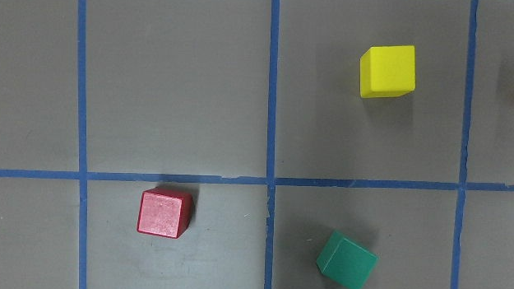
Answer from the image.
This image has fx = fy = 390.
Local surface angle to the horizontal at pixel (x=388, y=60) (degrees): 2
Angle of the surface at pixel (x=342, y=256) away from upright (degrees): 86
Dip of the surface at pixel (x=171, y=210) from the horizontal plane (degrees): 3
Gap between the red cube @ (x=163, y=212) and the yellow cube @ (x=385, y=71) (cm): 24
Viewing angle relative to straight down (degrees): 1
